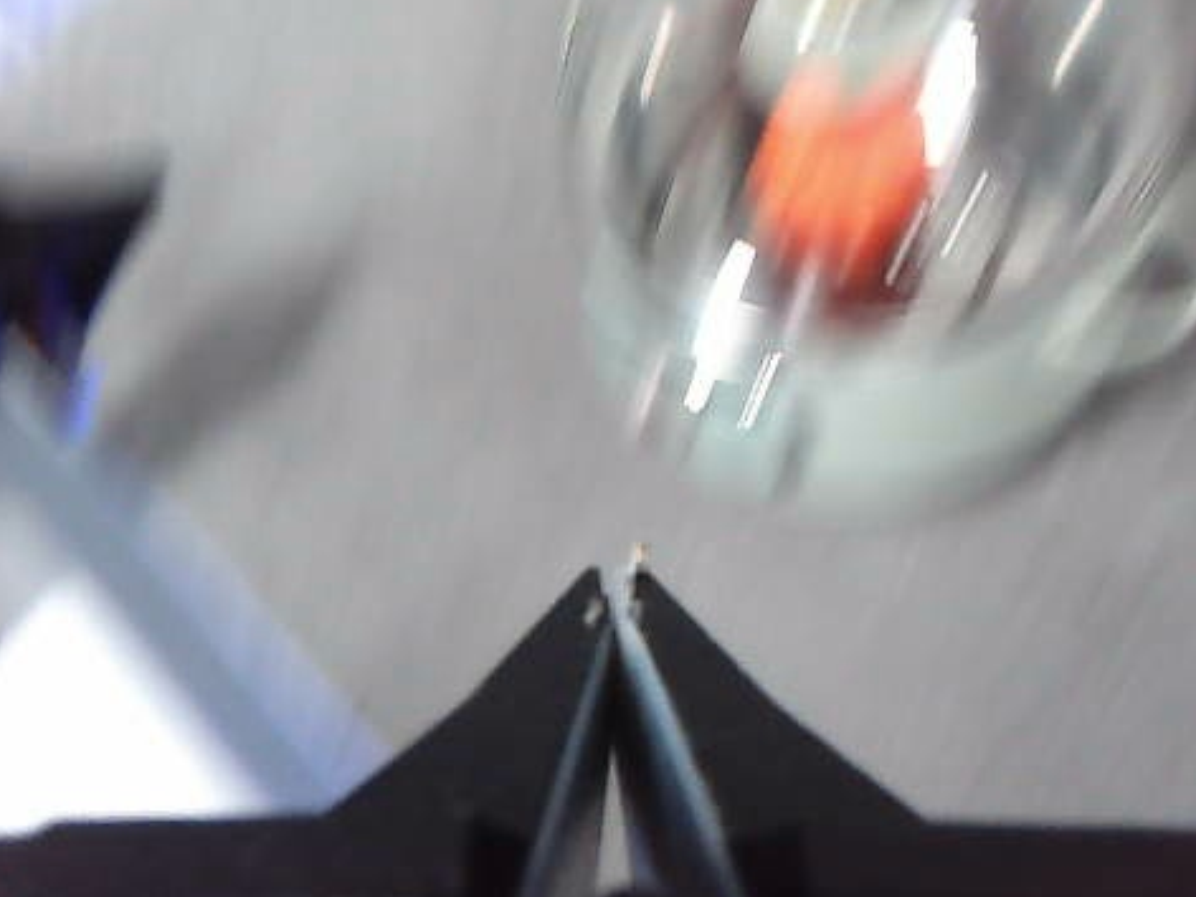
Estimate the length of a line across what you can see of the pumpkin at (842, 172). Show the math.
Real size ≈ 7.8 cm
Endpoints: (758, 142), (923, 202)
Size in pixels = √((923 − 758)² + (202 − 142)²) = 176 px
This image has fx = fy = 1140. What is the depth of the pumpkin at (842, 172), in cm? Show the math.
Depth = focal length × real size / size in pixels = 1140 × 7.8 / 176 = 50.5 cm
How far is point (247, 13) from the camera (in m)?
0.782
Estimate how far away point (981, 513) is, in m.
0.508
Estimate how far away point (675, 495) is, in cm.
54.4
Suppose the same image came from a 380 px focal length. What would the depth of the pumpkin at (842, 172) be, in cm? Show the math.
Depth = focal length × real size / size in pixels = 380 × 7.8 / 176 = 16.8 cm
